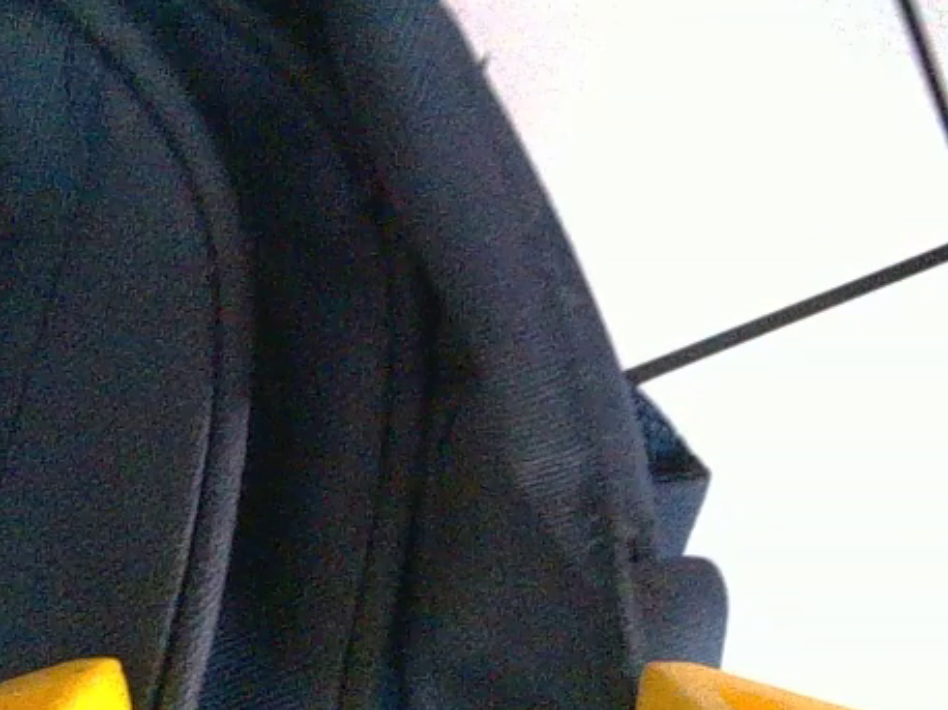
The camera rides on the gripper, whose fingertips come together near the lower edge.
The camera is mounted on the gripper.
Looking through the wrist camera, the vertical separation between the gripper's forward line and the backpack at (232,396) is 23 millimetres up.
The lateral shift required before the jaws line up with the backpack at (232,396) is 20 millimetres left.
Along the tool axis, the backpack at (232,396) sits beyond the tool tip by 31 millimetres.
